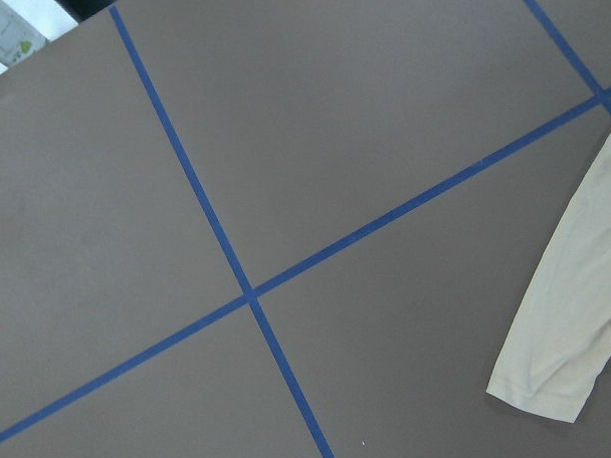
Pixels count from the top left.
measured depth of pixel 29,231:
53.7 cm
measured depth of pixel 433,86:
48.7 cm
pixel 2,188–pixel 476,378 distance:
56.1 cm
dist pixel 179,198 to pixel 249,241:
9.5 cm
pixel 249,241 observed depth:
48.9 cm
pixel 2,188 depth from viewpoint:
55.4 cm
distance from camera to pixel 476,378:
42.6 cm
